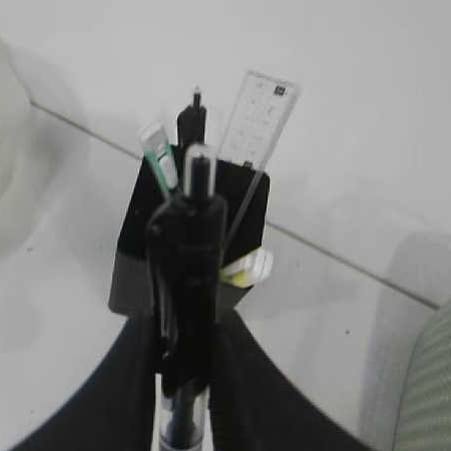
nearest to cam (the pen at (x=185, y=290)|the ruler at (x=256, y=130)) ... the pen
